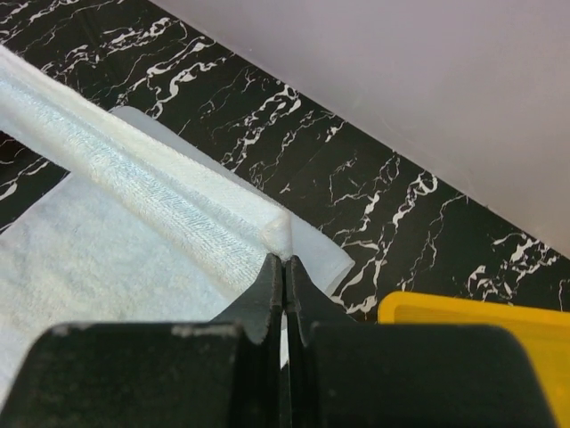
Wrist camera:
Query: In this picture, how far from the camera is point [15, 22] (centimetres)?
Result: Approximately 51.6 cm.
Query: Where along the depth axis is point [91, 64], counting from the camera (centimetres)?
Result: Approximately 48.8 cm.
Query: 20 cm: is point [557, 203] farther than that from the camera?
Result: Yes.
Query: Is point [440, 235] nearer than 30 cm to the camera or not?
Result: No.
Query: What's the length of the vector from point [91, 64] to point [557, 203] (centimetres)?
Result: Approximately 60.4 cm.
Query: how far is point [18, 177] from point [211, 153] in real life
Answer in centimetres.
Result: Approximately 22.9 cm.
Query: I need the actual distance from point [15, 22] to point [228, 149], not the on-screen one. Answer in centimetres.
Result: Approximately 39.8 cm.
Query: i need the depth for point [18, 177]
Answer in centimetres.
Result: Approximately 40.9 cm.
